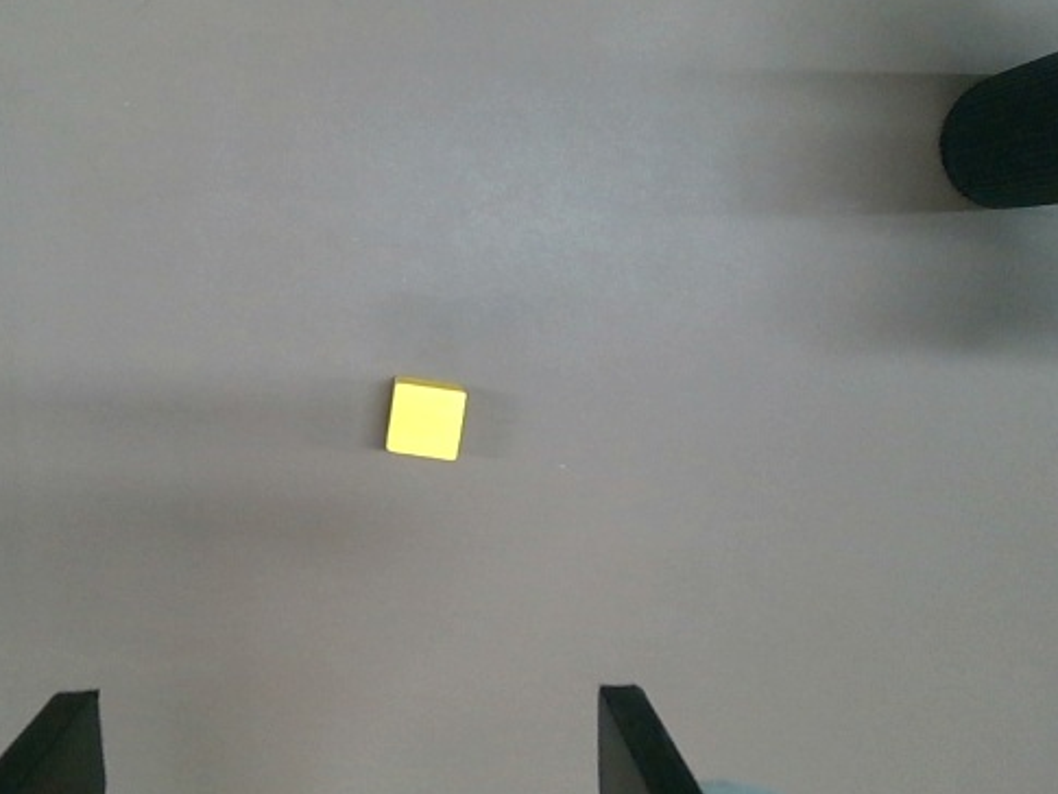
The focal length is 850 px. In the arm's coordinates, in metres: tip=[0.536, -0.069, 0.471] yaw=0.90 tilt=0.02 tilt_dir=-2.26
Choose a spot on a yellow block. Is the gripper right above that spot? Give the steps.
Yellow block: at (426, 419)
Where the gripper would land: (399, 410)
Offset right in the image: about 0.019 m
Offset up in the image: about -0.006 m
Image right, in the arm's axes = (cos(yaw), sin(yaw)) = (cos(0.90), sin(0.90)) = (0.622, 0.783)
Image up, in the arm's axes = (-sin(yaw), cos(yaw)) = (-0.783, 0.622)
Move = offset right * image right + offset up * image up = 0.019 * (0.622, 0.783) + (-0.006) * (-0.783, 0.622) = (0.017, 0.011) m
New position = tip + move = (0.536, -0.069) + (0.017, 0.011) = (0.553, -0.058) m
Length of the move = sqrt(0.017^2 + 0.011^2) = 0.02025 m
Lined up (within 0.02 m)? 0.02025 >= 0.02, so no
